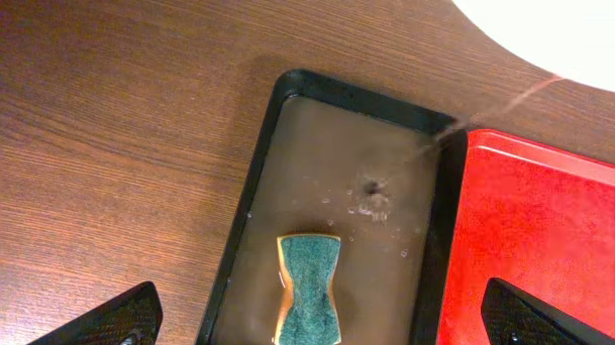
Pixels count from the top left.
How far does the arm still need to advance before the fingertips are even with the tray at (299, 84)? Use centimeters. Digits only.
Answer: 25.5
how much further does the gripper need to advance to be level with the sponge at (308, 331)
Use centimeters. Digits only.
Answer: 11.5
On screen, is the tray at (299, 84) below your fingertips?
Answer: no
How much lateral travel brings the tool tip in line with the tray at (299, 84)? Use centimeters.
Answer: left: 2.6
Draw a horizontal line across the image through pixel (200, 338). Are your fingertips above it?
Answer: yes
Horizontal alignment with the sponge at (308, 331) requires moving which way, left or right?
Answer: left
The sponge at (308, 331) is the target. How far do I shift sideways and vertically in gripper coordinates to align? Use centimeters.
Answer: left: 1.4 / down: 15.4
